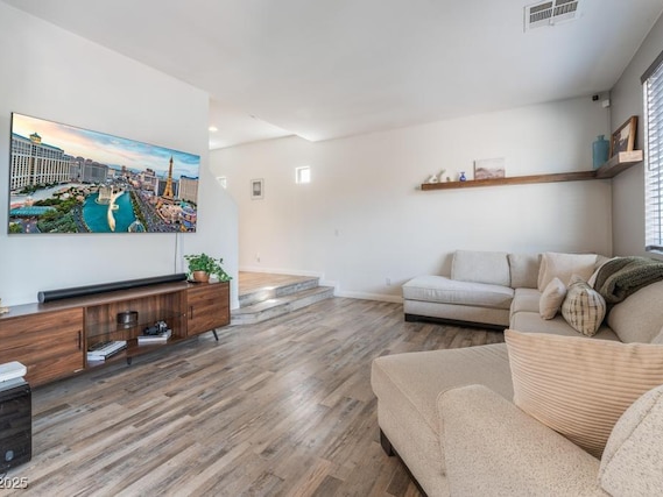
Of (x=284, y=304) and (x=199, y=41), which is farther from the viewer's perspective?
(x=284, y=304)

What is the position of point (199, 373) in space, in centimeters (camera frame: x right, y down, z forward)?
(-106, 100, 266)

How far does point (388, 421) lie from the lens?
1.60m

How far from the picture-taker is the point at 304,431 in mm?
1890

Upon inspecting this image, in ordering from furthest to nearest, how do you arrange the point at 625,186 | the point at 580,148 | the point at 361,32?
the point at 580,148 → the point at 625,186 → the point at 361,32

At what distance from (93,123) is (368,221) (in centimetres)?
377

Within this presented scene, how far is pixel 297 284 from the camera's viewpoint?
532cm

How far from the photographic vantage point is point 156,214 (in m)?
3.18

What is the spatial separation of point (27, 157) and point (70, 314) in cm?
113

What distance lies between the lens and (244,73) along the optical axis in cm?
334

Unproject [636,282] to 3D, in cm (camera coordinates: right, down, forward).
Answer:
(191, 21, 205)

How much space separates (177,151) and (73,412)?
2321 millimetres

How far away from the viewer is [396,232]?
5.21 meters

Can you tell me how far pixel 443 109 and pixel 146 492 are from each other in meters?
4.68

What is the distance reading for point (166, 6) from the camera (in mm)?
2338

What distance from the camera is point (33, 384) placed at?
6.85 ft

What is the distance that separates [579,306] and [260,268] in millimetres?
5308

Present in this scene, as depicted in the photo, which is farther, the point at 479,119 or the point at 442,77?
the point at 479,119

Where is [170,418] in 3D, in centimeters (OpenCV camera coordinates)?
(-98, 104, 202)

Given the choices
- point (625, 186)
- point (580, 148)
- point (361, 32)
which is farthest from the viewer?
point (580, 148)

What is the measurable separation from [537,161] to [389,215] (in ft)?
6.89

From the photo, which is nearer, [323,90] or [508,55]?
[508,55]

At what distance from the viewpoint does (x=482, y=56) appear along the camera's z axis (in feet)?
9.85
